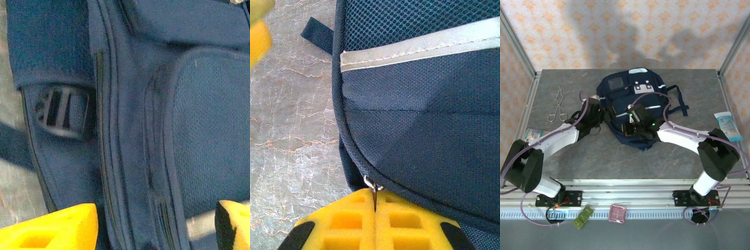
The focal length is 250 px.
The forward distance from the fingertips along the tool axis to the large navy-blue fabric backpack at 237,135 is 2.9 inches.
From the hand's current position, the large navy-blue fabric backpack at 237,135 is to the right.
